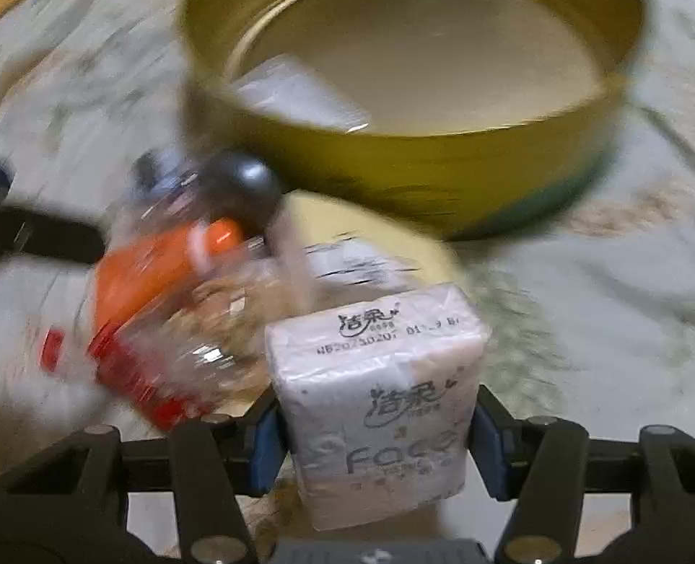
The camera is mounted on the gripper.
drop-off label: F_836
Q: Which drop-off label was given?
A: F_836
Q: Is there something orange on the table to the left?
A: Yes, there's an orange item among the things on the left.
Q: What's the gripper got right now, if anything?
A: It's holding a small white tissue pack with Face printed on it.
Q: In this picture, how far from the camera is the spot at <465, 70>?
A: Approximately 13in.
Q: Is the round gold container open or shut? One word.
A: Open
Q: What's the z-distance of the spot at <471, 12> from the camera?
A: 14in or so.
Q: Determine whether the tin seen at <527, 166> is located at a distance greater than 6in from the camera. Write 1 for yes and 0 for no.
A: 1
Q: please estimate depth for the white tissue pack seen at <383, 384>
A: I'd estimate 4in.
